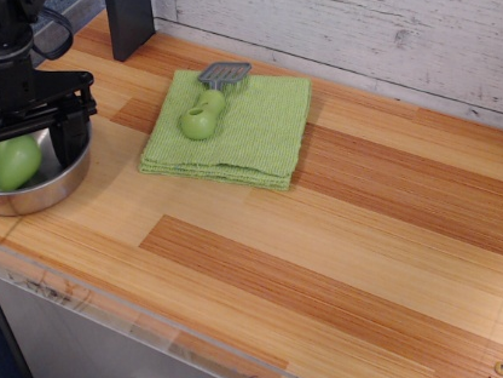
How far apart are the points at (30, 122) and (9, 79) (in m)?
0.044
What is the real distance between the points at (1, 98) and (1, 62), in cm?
3.3
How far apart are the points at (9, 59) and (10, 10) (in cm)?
2.8
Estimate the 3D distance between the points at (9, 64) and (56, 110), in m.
0.056
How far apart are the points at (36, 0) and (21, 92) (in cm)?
5.7
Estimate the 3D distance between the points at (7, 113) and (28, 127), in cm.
2.7
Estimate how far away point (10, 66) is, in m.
0.413
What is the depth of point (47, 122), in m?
0.464
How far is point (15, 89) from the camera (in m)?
0.426
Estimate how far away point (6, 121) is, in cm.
45.2
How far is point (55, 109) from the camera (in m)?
0.463
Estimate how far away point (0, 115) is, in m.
0.433
